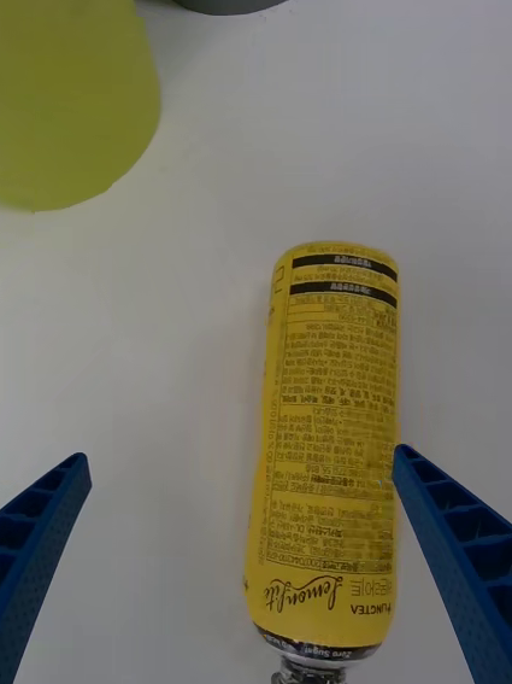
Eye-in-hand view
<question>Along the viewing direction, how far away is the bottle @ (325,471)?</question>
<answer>The estimated depth of the bottle @ (325,471) from the camera is 186 mm.</answer>
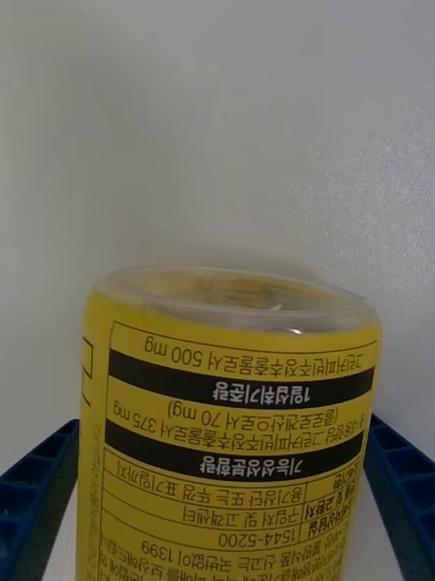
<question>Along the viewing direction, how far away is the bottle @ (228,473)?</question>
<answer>The estimated depth of the bottle @ (228,473) from the camera is 80 mm.</answer>
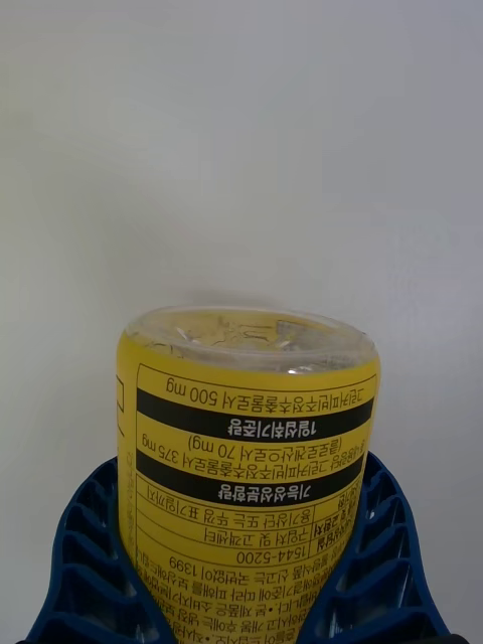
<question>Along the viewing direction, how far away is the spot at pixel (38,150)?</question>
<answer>The estimated depth of the spot at pixel (38,150) from the camera is 184 mm.</answer>
